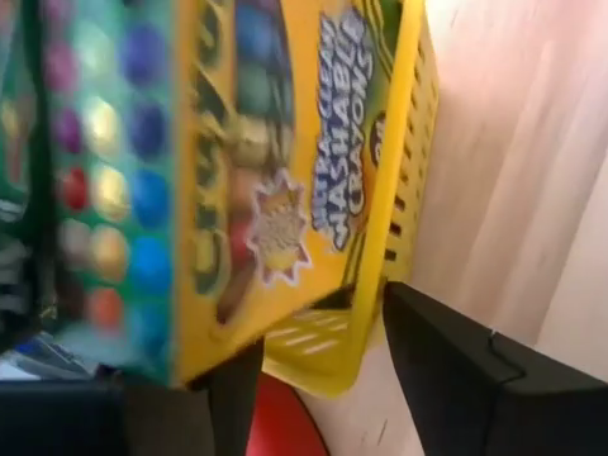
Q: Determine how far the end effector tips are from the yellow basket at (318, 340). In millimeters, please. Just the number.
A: 11
